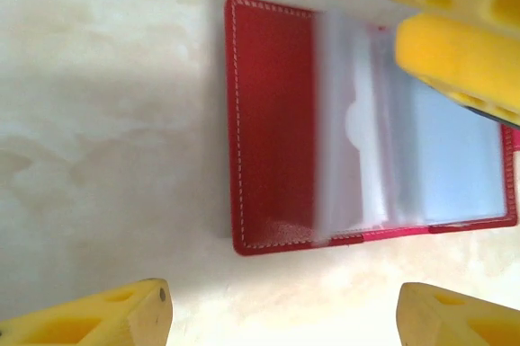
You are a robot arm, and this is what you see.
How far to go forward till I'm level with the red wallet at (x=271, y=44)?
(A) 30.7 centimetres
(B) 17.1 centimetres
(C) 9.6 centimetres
C

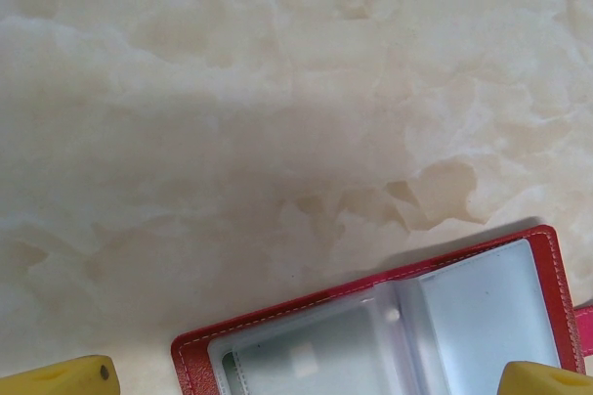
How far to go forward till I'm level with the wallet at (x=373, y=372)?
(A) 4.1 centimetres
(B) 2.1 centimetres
A

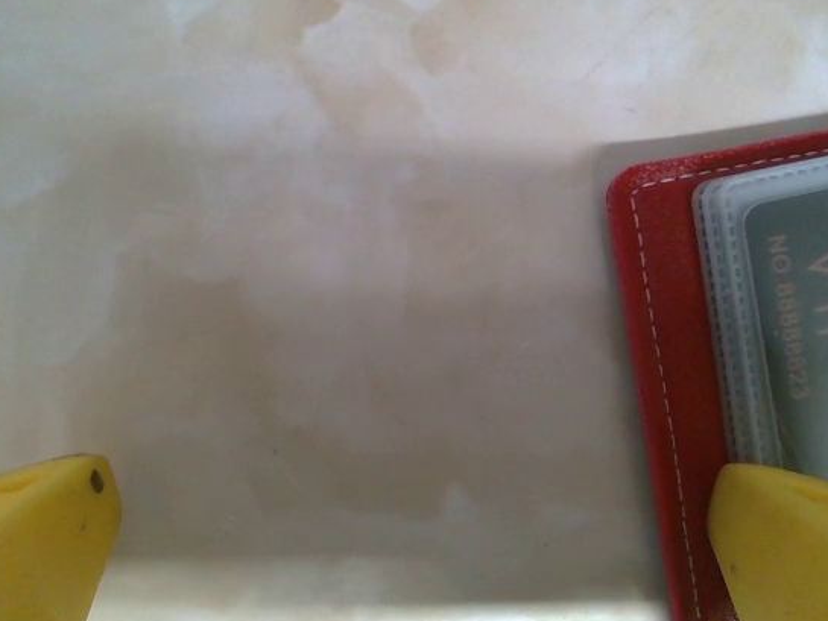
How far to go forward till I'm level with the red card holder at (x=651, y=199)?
1.8 centimetres

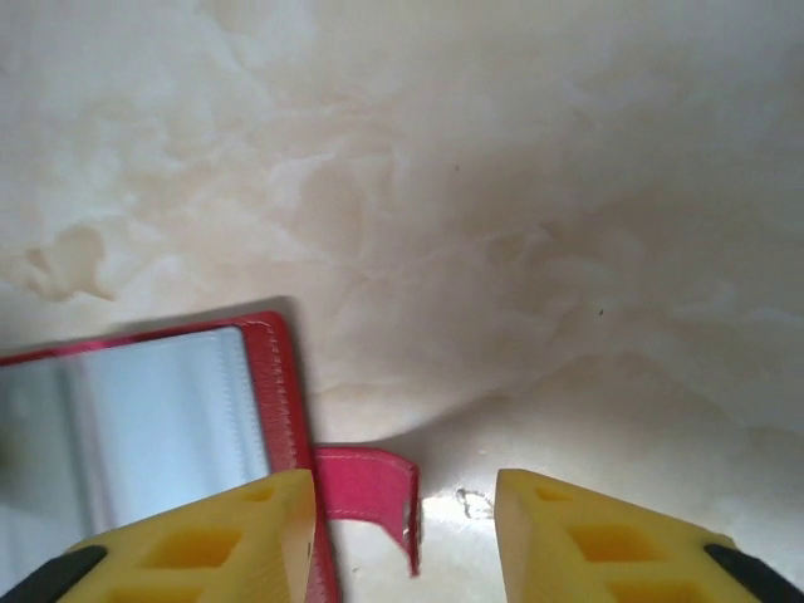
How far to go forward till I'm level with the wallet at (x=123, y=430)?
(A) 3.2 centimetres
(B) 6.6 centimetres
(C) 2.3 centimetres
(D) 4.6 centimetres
B

